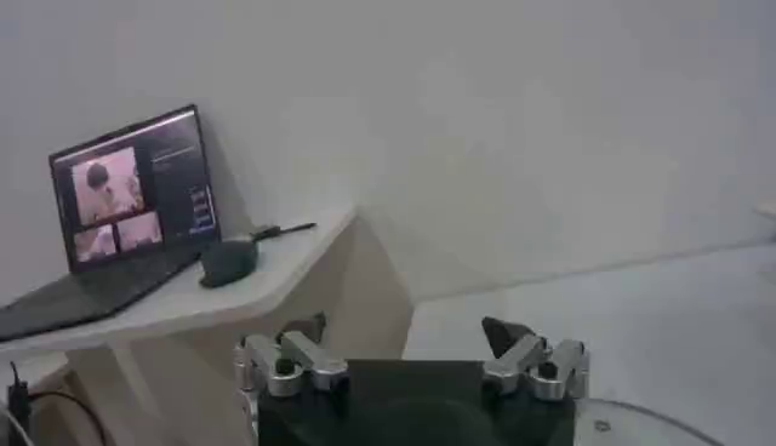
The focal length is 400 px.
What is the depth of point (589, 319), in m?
0.542
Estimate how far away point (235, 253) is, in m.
0.466
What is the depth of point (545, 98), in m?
0.592
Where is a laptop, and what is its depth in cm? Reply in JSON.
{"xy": [130, 177], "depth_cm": 72.1}
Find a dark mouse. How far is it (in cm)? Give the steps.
Position in the image: (230, 259)
Opposite edges: (203, 264), (256, 264)
Apparent size = 256 - 203 = 53 px
Physical size ≈ 5.9 cm
Distance = focal length · physical size / apparent size = 400 · 5.9 / 53 = 44.5 cm
